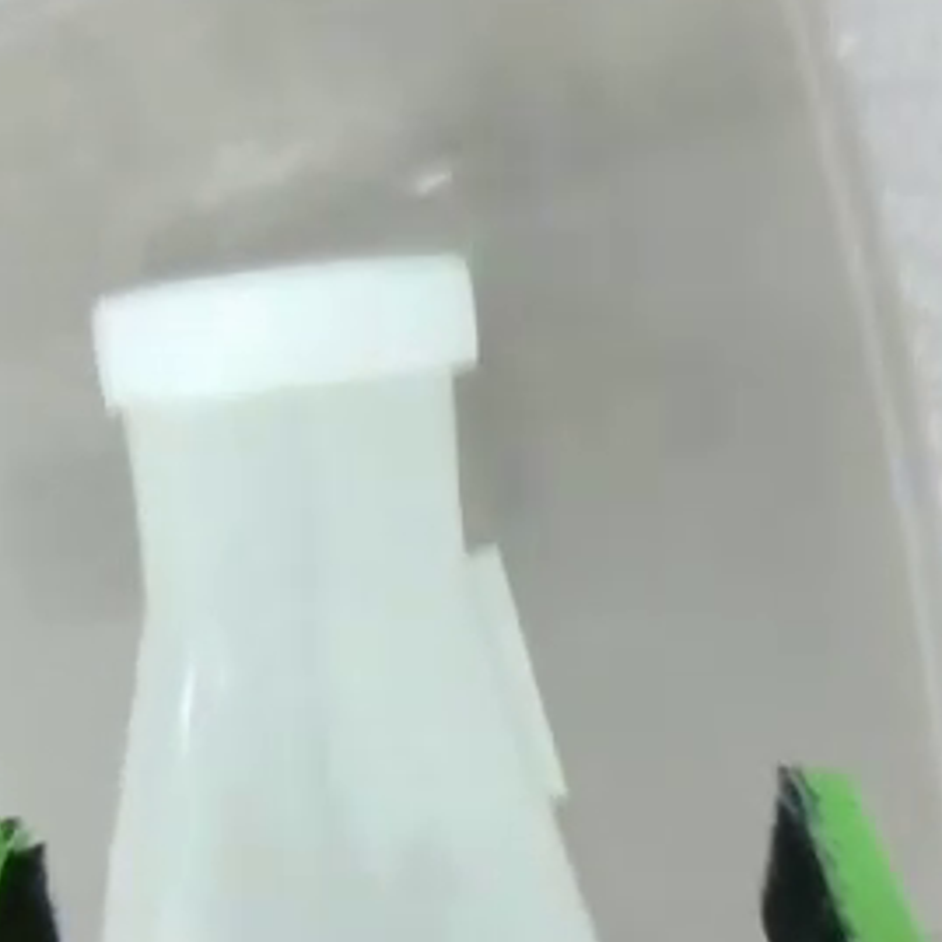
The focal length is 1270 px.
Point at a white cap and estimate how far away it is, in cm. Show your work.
Position in the image: (379, 316)
Opposite edges: (95, 352), (470, 307)
Span in the image = sqrt((470 - 95)**2 + (352 - 307)**2) = 378 px
Physical span ~ 4.9 cm
Distance = focal length * physical span / span in the image = 1270 * 4.9 / 378 = 16.5 cm
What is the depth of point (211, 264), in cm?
20.0
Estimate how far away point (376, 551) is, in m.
0.168
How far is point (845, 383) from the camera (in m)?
0.202
